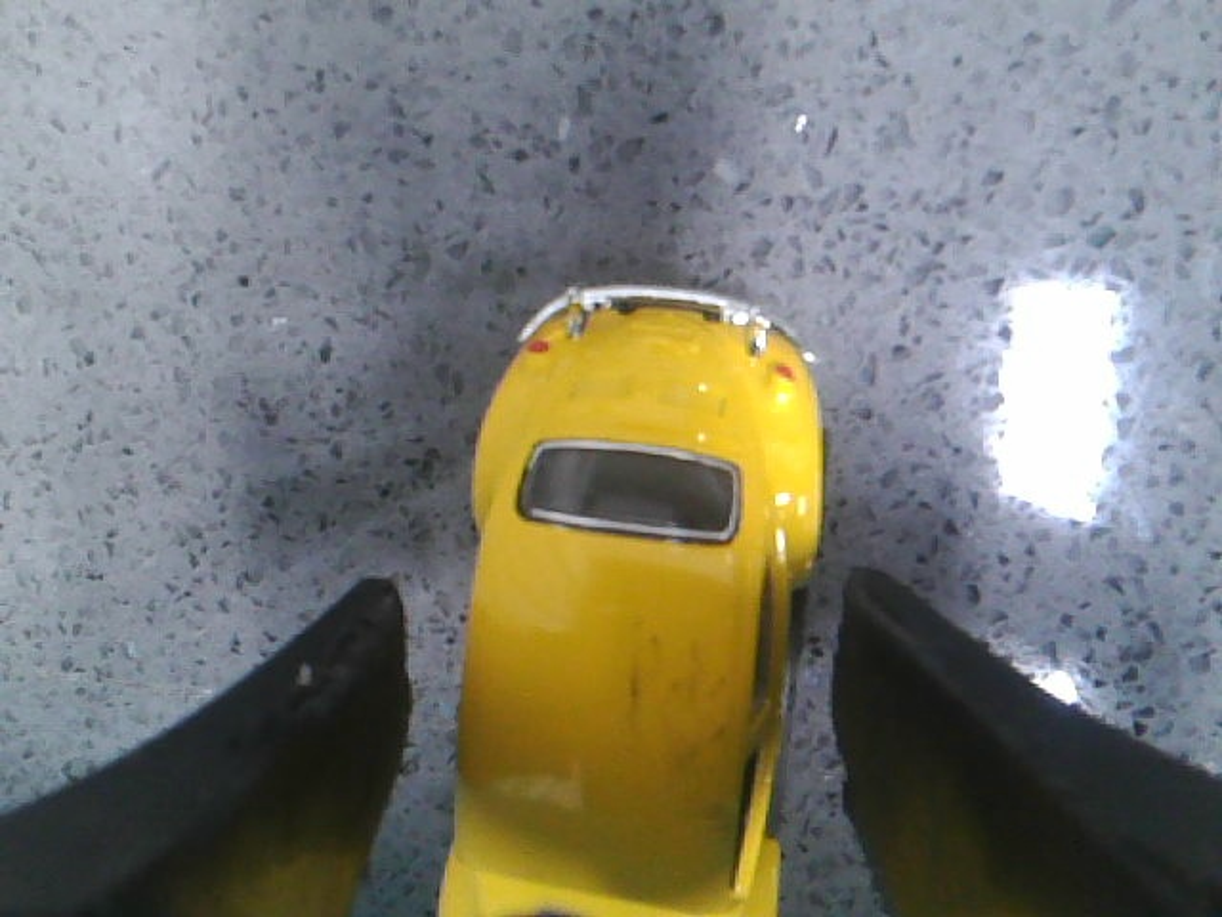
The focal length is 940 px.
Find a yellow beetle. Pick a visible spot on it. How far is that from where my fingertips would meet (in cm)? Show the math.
Where the fingertips would meet: pixel (609, 688), depth ≈ 11.6 cm
Yellow beetle: pixel (646, 497), depth ≈ 10.0 cm
Ahead = object depth - fingertip depth = 10.0 - 11.6 = -1.6 cm
Right of the fingertips ≈ 0.4 cm
Down from the fingertips ≈ -2.5 cm
Total distance = sqrt(ahead^2 + right^2 + down^2) = sqrt((-1.6)^2 + 0.4^2 + (-2.5)^2) = 3.0 cm
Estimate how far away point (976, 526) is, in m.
0.129
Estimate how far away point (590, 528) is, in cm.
10.0
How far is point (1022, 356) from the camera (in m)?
0.125
